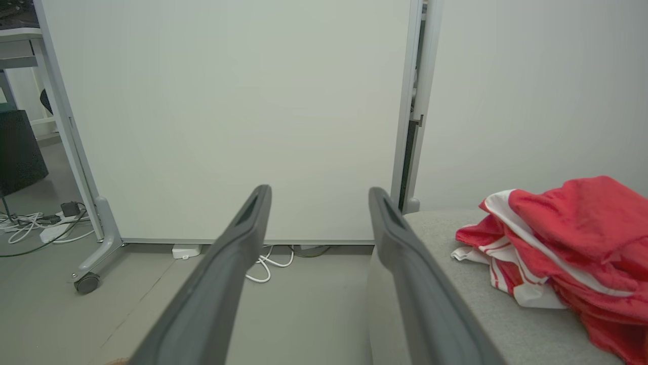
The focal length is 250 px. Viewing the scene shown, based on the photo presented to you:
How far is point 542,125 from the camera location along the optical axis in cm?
68.4

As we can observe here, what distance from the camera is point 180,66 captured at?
65.6 cm

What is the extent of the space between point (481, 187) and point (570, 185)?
556mm

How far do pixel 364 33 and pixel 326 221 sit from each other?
0.56m

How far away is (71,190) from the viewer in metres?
1.52

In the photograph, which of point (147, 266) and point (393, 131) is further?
point (147, 266)

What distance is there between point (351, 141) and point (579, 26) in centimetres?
65.1

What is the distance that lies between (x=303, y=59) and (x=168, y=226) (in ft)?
2.34

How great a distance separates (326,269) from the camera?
2.782 feet

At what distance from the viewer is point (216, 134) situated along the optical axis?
2.383 ft

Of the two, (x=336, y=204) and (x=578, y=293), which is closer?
(x=578, y=293)

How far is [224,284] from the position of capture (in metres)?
0.07

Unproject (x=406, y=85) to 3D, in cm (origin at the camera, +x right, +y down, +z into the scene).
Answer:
(22.9, -25.9, 66.4)

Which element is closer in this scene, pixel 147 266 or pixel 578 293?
pixel 578 293

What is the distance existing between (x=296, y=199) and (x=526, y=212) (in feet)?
2.04

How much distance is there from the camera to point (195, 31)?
0.62m

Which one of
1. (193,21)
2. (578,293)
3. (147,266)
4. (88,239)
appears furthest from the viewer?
(88,239)

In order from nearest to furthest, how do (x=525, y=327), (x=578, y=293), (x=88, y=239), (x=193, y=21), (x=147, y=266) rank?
(x=578, y=293) → (x=525, y=327) → (x=193, y=21) → (x=147, y=266) → (x=88, y=239)

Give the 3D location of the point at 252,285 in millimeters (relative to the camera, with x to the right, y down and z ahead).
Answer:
(-217, 329, 783)

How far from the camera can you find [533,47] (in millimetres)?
606

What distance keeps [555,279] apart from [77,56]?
1.08 m

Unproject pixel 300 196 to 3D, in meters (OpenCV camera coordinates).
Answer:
(-0.066, 0.049, 0.800)

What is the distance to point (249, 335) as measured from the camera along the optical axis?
627mm
